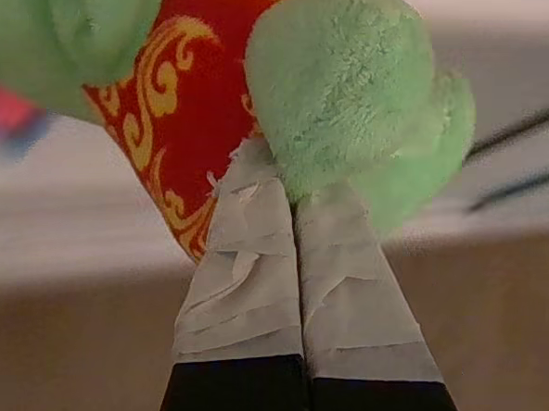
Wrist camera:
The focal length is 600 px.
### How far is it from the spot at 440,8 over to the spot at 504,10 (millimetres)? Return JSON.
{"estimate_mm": 64}

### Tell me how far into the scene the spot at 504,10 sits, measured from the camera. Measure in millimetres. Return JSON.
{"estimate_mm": 492}

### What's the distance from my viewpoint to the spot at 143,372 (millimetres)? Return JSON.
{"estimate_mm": 850}

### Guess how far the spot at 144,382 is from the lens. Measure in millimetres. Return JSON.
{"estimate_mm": 847}

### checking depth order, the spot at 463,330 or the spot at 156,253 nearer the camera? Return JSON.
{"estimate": "spot at 156,253"}

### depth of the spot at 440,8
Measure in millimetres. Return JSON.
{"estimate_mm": 465}

